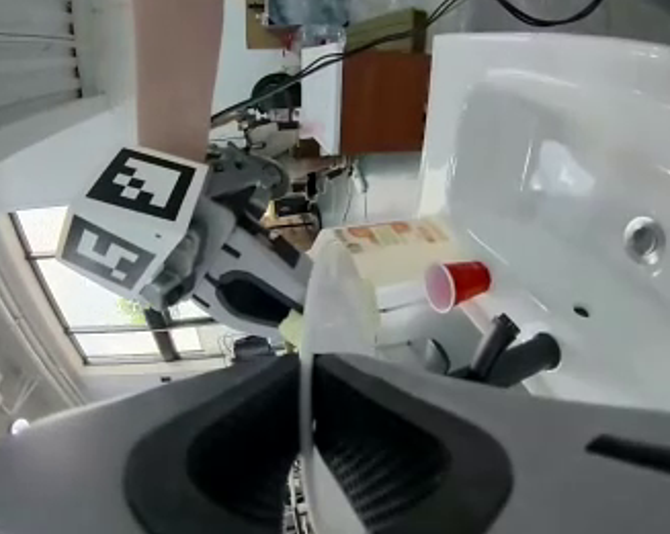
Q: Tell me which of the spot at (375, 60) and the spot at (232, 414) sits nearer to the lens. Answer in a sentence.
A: Of the spot at (232, 414) and the spot at (375, 60), the one nearer the lens is the spot at (232, 414).
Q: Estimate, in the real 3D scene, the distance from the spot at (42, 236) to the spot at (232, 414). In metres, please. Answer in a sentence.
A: As the crow flies, the spot at (42, 236) to the spot at (232, 414) is 5.22m.
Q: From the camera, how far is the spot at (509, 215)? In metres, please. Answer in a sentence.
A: The distance between the camera and the spot at (509, 215) comes out to 0.40m.
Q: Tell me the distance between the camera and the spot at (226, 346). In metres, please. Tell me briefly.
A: The camera depth at the spot at (226, 346) is 5.21m.
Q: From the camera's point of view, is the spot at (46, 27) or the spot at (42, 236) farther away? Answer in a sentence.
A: Seen from the camera, of the spot at (42, 236) and the spot at (46, 27) the further one is the spot at (42, 236).
